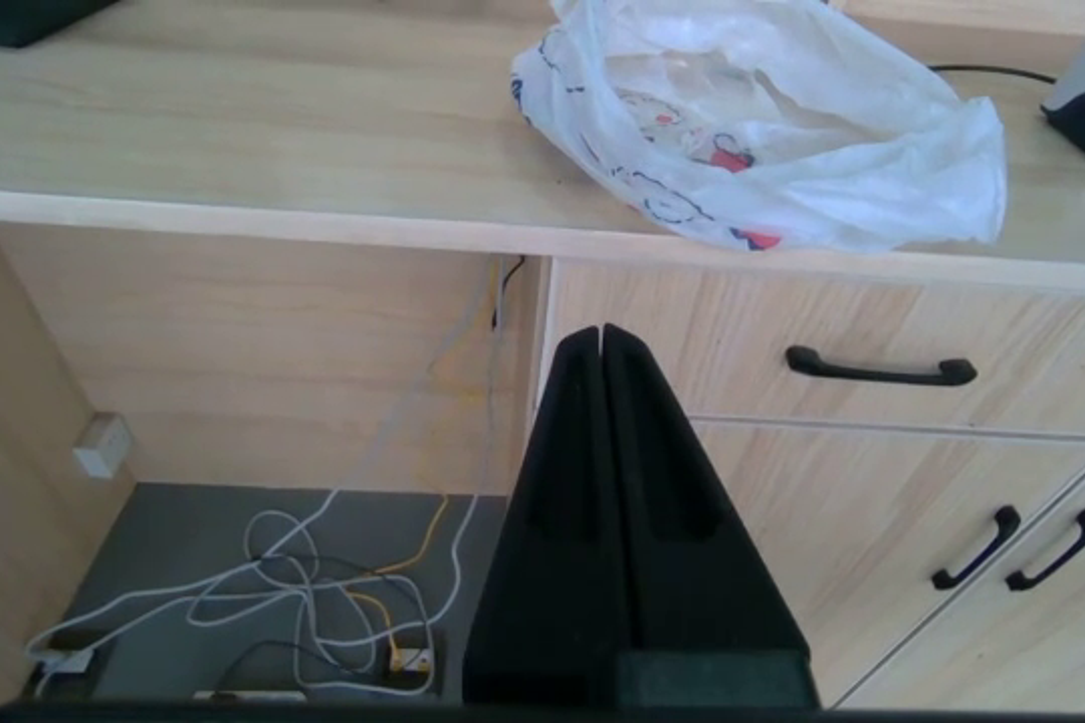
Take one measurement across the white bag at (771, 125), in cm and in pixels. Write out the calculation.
Real span ≈ 24.4 cm
Opposite edges: (535, 125), (1001, 125)
Span in the image = 1001 − 535 = 466 px
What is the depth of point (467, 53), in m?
0.542
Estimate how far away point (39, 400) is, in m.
0.981
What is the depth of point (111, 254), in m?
0.900
